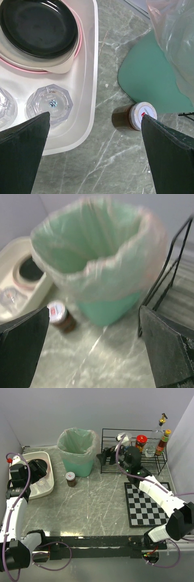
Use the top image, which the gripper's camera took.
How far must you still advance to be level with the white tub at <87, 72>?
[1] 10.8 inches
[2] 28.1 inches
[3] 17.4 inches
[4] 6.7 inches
4
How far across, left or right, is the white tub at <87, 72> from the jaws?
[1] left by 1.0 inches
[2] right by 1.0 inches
1
